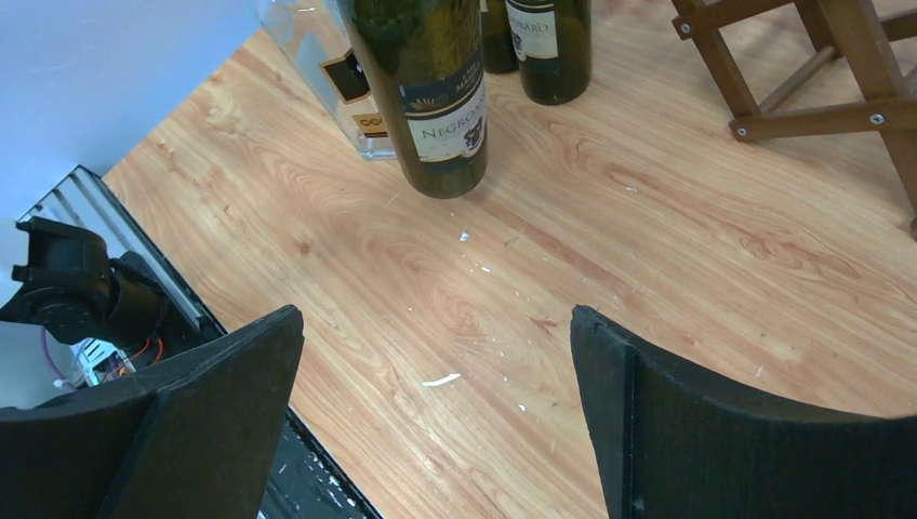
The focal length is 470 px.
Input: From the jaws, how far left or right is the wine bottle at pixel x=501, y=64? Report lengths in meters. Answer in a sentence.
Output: For the fingers to line up with the wine bottle at pixel x=501, y=64, the hand should shift 0.056 meters to the right.
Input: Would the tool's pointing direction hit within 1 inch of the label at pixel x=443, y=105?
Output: no
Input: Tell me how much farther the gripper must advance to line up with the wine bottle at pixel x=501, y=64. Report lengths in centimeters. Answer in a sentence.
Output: Along the gripper's pointing direction, the wine bottle at pixel x=501, y=64 lies ahead of the fingertips by 40.8 centimeters.
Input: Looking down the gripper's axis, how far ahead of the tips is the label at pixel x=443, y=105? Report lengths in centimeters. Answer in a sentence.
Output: The approach-axis offset between the TCP and the label at pixel x=443, y=105 is 19.3 centimeters.
